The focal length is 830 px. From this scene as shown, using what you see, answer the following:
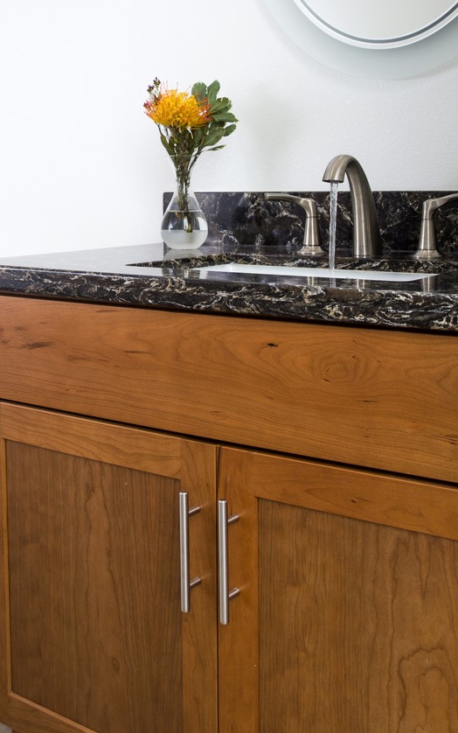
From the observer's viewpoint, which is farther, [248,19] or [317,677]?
[248,19]

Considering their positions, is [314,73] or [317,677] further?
[314,73]

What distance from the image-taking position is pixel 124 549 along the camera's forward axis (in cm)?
117

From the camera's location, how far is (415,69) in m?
1.37

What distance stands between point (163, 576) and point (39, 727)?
402 mm

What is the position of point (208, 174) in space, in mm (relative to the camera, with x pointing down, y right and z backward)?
(-385, -41, -1658)

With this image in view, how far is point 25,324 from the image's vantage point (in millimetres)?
1217

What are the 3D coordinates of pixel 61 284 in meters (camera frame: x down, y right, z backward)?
(-0.11, -0.23, -1.14)

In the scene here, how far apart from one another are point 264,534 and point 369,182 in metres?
0.70

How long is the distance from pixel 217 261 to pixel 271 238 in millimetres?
185

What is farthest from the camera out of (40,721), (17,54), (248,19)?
(17,54)

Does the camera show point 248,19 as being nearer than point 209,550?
No

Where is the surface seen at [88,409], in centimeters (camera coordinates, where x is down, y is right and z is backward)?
(6, -20, -117)

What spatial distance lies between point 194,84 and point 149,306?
0.68m

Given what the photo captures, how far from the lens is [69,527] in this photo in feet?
4.03

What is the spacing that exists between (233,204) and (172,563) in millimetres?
743

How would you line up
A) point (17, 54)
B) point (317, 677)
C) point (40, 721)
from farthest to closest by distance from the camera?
point (17, 54) > point (40, 721) > point (317, 677)

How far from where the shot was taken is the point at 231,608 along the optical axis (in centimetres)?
106

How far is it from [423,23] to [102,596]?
1023mm

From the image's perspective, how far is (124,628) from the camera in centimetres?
119

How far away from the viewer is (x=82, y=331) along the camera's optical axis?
1151 millimetres

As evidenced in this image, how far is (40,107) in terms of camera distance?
1.90 meters

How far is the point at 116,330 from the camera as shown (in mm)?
1112
